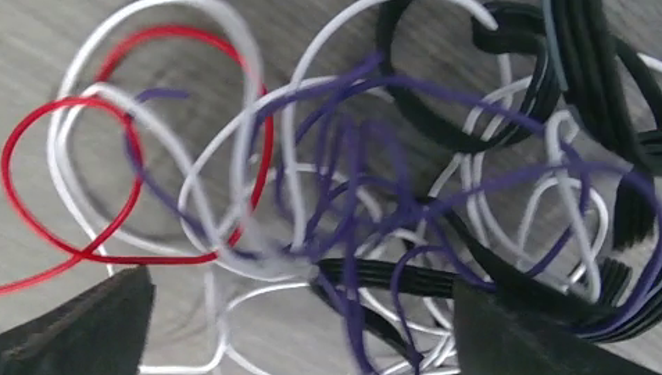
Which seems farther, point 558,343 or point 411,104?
point 411,104

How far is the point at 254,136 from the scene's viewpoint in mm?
140

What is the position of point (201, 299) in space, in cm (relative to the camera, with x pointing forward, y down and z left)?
(17.3, 3.3, 3.8)

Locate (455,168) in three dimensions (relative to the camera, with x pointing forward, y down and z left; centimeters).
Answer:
(14.9, -0.4, -3.0)

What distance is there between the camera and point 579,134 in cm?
13.9

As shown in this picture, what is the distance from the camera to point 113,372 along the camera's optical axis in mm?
118

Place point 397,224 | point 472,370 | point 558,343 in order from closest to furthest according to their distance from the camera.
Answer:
point 558,343, point 472,370, point 397,224

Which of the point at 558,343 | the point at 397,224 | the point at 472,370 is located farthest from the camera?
the point at 397,224

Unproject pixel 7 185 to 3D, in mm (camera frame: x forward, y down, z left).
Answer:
(152, -1, 84)

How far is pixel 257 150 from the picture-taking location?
144 mm

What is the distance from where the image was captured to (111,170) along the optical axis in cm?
15.1

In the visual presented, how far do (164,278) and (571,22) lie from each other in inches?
4.80

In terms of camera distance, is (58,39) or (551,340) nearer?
(551,340)

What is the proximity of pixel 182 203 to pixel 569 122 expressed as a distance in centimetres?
9.5

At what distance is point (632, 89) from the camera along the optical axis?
0.453 ft

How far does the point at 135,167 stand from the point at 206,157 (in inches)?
0.72

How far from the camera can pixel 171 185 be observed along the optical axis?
15.3cm

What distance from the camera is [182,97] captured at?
0.140m

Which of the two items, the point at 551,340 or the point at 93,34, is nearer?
the point at 551,340

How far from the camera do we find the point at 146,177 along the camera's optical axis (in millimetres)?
152

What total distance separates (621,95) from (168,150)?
0.329 ft

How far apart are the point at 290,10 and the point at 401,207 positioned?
5.5 cm

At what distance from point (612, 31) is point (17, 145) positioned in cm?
14.1
